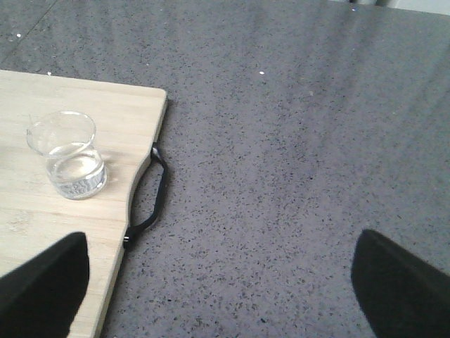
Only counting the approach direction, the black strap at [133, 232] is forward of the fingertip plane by 147 mm.
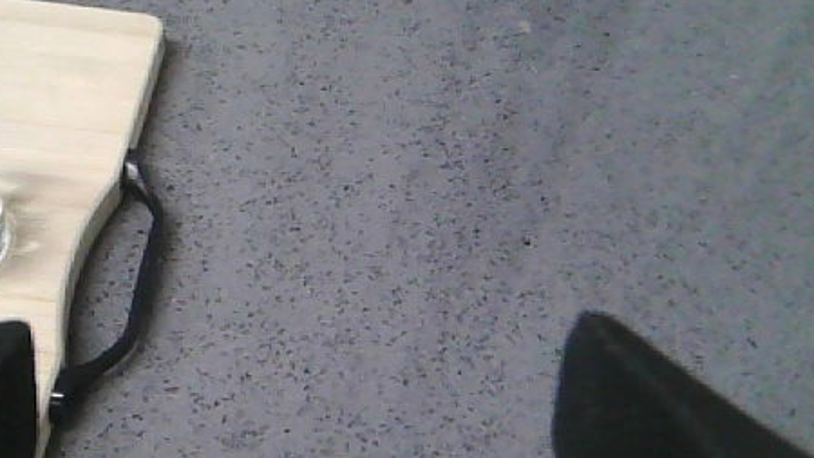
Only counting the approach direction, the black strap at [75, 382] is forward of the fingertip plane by 143 mm.
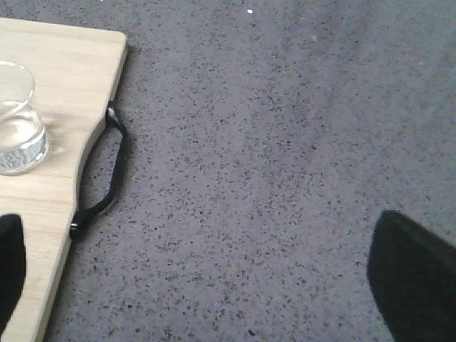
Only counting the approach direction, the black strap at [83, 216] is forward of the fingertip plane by 148 mm.
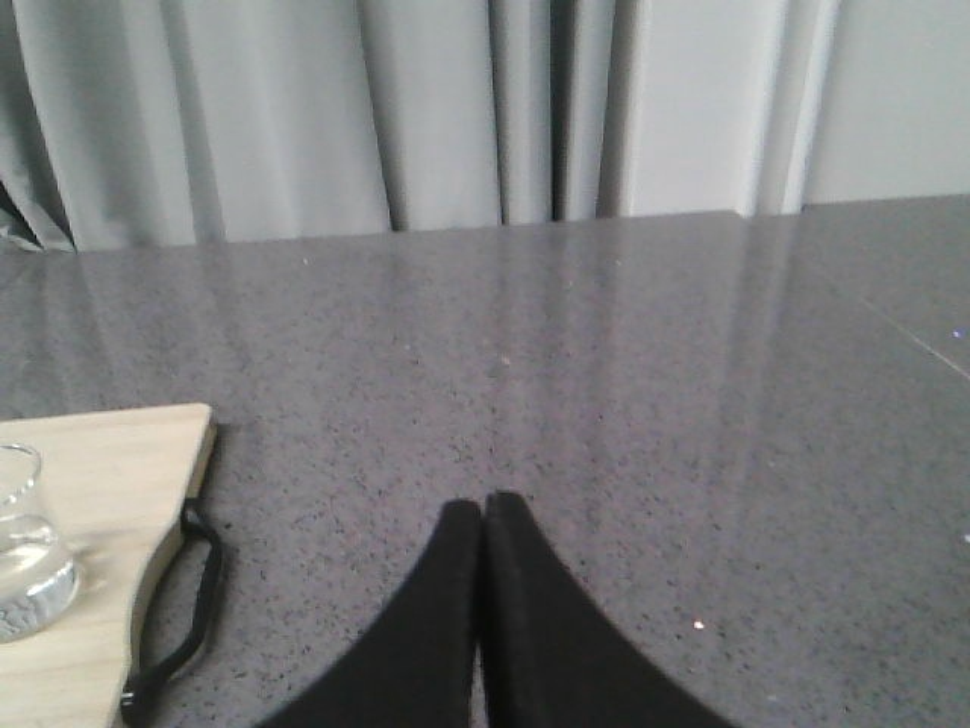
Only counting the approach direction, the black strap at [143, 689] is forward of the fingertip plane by 110 mm.
